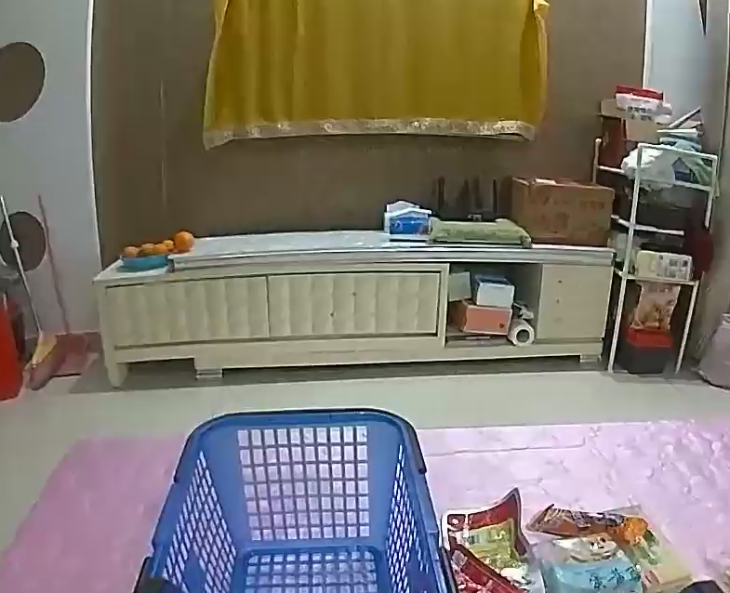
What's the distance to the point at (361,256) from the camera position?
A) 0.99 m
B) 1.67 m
B) 1.67 m

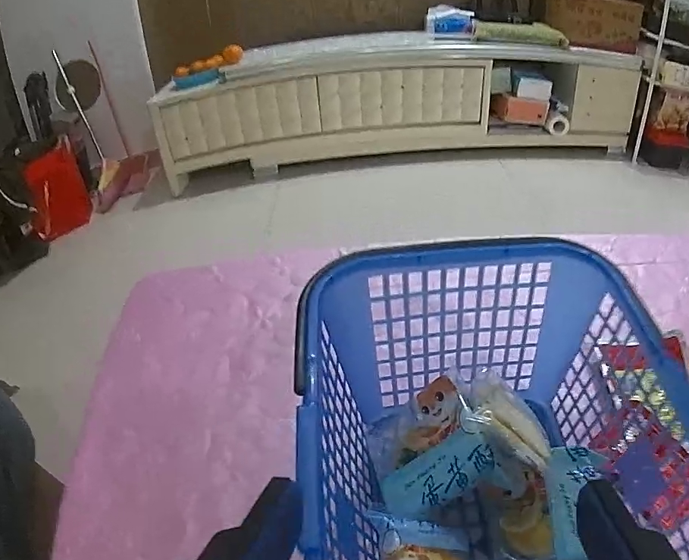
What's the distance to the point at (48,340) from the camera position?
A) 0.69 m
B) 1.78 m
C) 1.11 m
C) 1.11 m

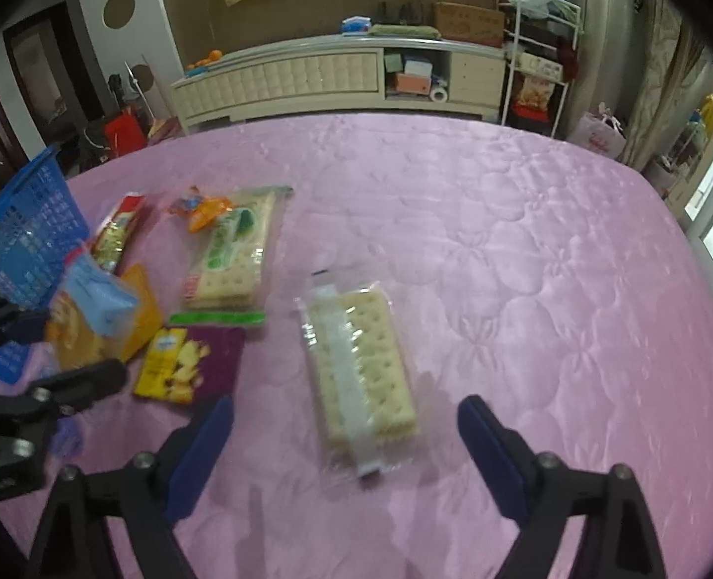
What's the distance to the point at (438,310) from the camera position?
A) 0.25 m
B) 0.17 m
B) 0.17 m

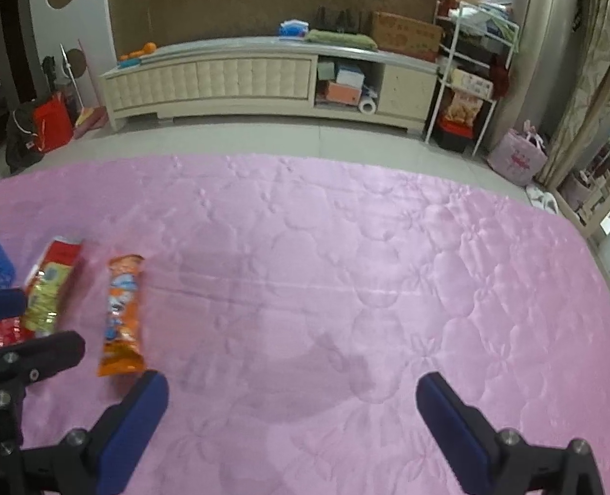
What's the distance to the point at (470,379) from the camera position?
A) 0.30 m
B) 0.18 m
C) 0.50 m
B) 0.18 m

